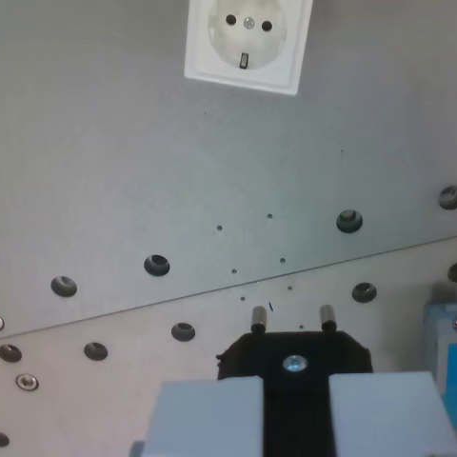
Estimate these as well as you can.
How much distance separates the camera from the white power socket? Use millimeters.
309
